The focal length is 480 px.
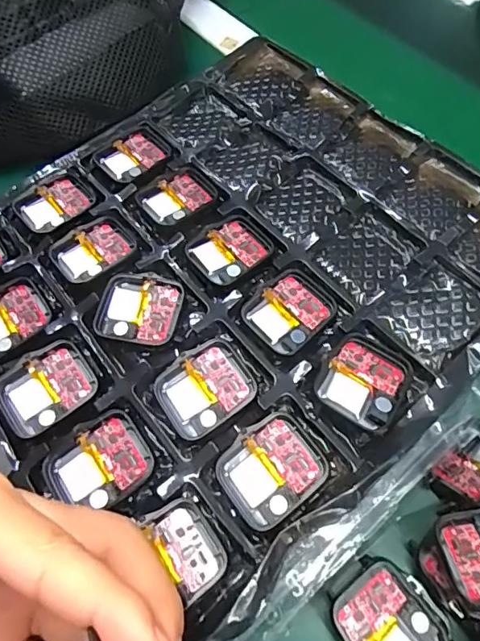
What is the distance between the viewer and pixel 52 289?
265mm

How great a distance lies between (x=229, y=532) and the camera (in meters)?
0.208

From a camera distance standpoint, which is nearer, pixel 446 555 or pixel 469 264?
pixel 446 555

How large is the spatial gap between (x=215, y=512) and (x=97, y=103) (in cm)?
29.3

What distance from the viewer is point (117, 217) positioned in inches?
10.87

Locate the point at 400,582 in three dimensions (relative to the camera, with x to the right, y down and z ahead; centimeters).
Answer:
(7.2, 11.5, 22.5)

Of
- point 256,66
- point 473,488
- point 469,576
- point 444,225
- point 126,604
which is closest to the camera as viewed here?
point 126,604

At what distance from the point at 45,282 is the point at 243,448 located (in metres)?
0.140

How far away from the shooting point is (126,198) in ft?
0.919

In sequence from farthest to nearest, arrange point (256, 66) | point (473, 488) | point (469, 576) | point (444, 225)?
1. point (256, 66)
2. point (444, 225)
3. point (473, 488)
4. point (469, 576)

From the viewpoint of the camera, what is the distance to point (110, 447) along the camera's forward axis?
223 mm

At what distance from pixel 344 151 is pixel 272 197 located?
0.186ft

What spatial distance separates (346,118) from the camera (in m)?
0.301

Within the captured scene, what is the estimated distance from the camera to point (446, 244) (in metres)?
0.253

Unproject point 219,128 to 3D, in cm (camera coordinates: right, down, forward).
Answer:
(-1.4, -12.9, 31.1)

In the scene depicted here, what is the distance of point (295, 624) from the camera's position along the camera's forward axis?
0.235m

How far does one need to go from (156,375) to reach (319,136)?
180 millimetres

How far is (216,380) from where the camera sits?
234 millimetres

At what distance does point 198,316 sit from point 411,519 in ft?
0.483

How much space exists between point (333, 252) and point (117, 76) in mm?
219

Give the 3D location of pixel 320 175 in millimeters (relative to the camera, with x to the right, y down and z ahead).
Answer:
(50, -90, 288)

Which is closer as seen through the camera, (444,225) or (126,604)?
(126,604)

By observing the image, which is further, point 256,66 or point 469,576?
point 256,66
